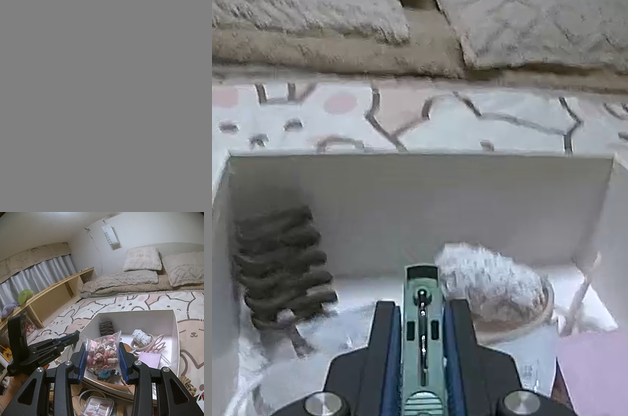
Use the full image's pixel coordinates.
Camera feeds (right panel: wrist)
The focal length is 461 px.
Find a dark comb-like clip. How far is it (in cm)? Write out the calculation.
Pixel: (282, 276)
Endpoints: (266, 214), (295, 325)
Span in the image = √((295 - 266)² + (325 - 214)²) = 115 px
True span ≈ 7.6 cm
Depth = focal length · true span / span in the image = 461 · 7.6 / 115 = 30.5 cm
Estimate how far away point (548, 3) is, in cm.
86.5
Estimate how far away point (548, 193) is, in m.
0.364
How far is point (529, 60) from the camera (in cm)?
84.8
